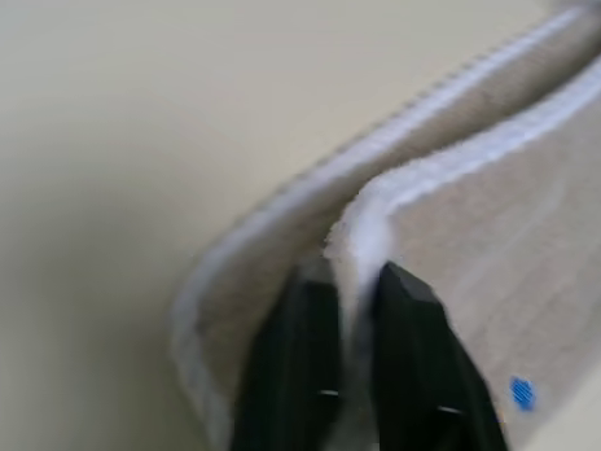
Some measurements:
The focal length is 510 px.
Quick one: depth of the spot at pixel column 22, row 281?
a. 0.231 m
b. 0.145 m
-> b. 0.145 m
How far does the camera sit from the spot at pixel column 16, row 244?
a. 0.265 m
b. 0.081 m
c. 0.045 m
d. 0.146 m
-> d. 0.146 m
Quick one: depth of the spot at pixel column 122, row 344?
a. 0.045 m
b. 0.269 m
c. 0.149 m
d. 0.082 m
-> c. 0.149 m
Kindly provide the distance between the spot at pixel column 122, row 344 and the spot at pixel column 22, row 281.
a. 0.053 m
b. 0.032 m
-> b. 0.032 m
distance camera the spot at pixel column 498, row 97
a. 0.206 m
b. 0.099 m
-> a. 0.206 m
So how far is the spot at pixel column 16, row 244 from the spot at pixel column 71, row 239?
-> 0.015 m
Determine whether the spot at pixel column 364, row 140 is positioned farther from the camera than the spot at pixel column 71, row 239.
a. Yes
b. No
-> a. Yes
